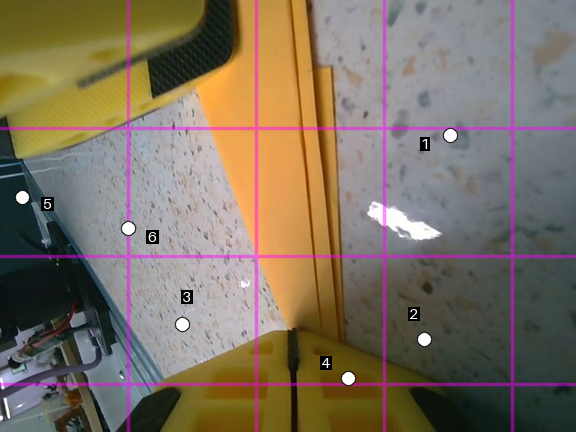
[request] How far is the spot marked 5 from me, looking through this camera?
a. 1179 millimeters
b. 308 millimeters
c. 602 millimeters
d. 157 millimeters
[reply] c
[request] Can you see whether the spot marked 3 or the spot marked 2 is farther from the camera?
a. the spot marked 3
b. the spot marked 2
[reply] a
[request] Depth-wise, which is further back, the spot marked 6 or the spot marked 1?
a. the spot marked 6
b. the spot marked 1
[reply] a
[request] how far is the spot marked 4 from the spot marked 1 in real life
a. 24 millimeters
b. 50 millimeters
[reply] b
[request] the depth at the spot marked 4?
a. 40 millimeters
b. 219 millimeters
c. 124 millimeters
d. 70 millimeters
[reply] d
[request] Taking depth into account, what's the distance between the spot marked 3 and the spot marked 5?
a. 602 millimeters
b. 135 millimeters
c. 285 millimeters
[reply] a
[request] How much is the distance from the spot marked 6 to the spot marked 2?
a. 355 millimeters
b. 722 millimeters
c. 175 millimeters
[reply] c
